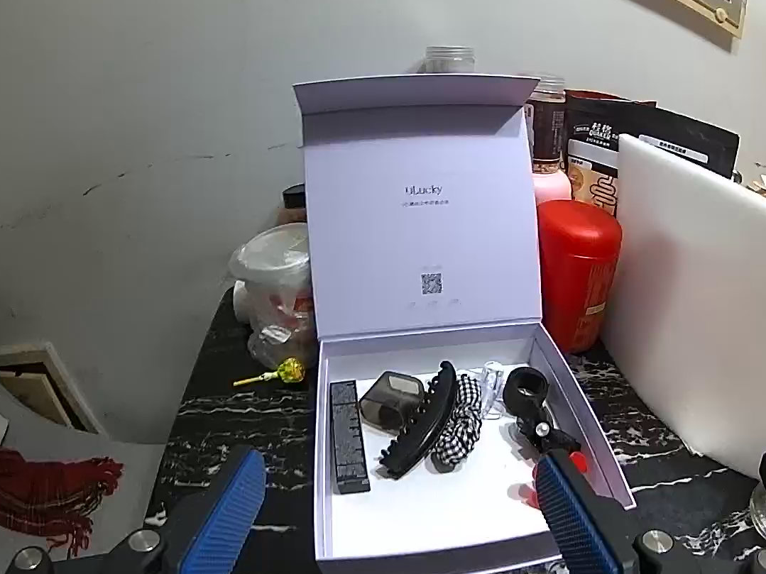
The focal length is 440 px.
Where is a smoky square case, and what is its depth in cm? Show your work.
Location: (392, 401)
Endpoints: (371, 426), (410, 375)
Size in pixels = √((410 - 371)² + (426 - 375)²) = 64 px
Actual size ≈ 5.8 cm
Distance from the camera = focal length × actual size / size in pixels = 440 × 5.8 / 64 = 39.9 cm
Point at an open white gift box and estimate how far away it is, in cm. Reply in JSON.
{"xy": [441, 548], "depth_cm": 24.7}
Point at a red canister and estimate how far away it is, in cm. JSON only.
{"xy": [580, 275], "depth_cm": 40.1}
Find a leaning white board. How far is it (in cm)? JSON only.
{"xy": [740, 311], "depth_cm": 27.7}
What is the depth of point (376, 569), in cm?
25.7
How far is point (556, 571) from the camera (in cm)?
27.7
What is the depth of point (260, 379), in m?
0.441
